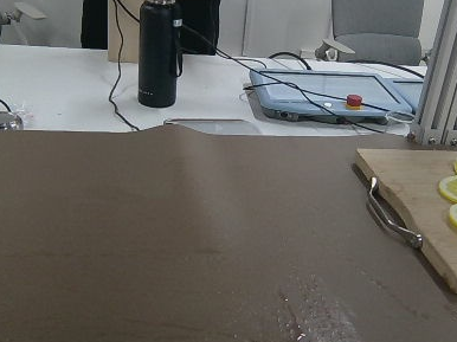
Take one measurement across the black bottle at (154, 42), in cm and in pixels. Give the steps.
Actual span ~ 6.7 cm
Endpoints: (140, 42), (178, 42)
Span in the image = 178 - 140 = 38 px
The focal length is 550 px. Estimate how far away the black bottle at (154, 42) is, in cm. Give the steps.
Distance = focal length * actual span / span in the image = 550 * 6.7 / 38 = 97.0 cm
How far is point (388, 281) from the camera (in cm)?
45.9
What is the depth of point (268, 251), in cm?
47.8
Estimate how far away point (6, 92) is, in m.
1.000
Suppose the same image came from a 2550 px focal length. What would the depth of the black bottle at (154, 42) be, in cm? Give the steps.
Distance = focal length * actual span / span in the image = 2550 * 6.7 / 38 = 449.6 cm
